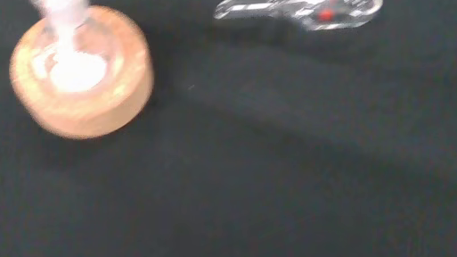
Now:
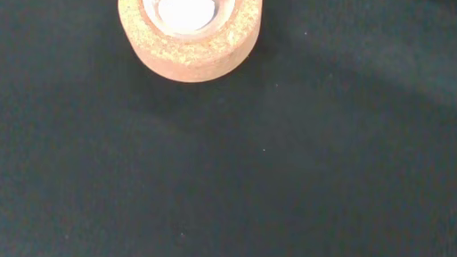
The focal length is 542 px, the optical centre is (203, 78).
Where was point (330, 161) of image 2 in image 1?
[219, 199]
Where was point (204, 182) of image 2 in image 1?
[101, 230]
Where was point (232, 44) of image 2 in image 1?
[121, 95]
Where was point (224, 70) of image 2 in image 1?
[118, 124]
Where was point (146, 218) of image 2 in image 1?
out of view
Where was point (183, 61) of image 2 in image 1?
[75, 114]
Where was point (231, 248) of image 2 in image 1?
out of view
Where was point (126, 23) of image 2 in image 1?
[20, 86]
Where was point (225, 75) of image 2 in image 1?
[121, 128]
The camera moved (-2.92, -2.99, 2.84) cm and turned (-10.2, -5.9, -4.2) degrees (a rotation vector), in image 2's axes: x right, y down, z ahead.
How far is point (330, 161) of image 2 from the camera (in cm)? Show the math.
Same point in image 1: (219, 199)
Lens distortion: small
With the camera's turn undone = (219, 199) rotated by (10.2, 5.9, 4.2) degrees = (269, 104)
Parallax in x = 269 - 330 = -61 px
Pixels from centre = 269 - 203 = 66 px
Depth = (focal length × move right - pixels from centre × move ahead) / parallax = (542 × (-2.92) - 66 × 2.84) / (-61) = (-1582.64 - 187.44) / (-61) = -1770.08 / (-61) = 29.0 cm
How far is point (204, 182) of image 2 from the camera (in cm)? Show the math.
Same point in image 1: (101, 230)
Lens distortion: small
With the camera's turn undone = (101, 230) rotated by (10.2, 5.9, 4.2) degrees = (153, 123)
Parallax in y = 123 - 182 = -59 px
Pixels from centre = 123 - 78 = 45 px
Depth = (focal length × move down - pixels from centre × move ahead) / parallax = (542 × (-2.99) - 45 × 2.84) / (-59) = (-1620.58 - 127.8) / (-59) = -1748.38 / (-59) = 29.6 cm
